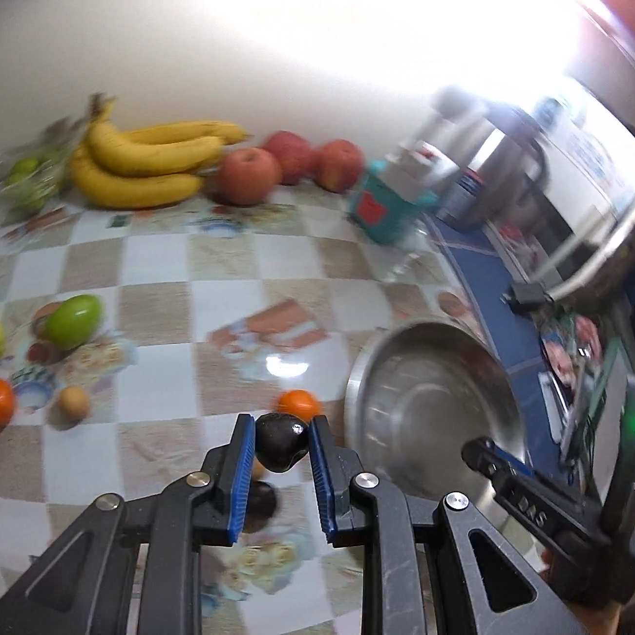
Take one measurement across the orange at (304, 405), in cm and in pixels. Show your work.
Actual size ≈ 3.1 cm
Edges: (280, 396), (321, 412)
Apparent size = √((321 − 280)² + (412 − 396)²) = 44 px
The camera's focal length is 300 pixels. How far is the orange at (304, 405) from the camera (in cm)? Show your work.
Depth = focal length × actual size / apparent size = 300 × 3.1 / 44 = 21.1 cm
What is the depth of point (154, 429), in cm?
19.9
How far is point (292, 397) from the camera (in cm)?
20.3
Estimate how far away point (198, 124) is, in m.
0.279
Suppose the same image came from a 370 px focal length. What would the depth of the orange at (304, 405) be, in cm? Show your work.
Depth = focal length × actual size / apparent size = 370 × 3.1 / 44 = 26.1 cm
